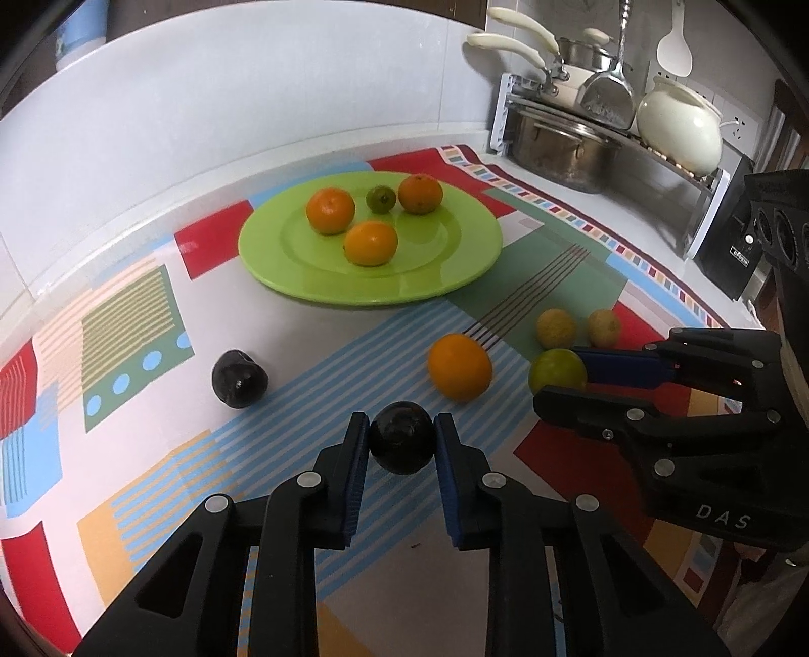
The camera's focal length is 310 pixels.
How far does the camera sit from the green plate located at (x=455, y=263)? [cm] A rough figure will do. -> Around 21 centimeters.
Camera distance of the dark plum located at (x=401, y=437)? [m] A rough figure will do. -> Around 0.11 meters.
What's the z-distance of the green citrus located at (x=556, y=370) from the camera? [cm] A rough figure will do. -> Around 13 centimeters.
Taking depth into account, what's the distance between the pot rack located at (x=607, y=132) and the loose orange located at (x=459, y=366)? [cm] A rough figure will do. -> Around 45 centimeters.
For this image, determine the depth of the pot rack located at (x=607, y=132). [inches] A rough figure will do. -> Around 12 inches.
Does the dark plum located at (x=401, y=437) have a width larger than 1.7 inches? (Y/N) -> N.
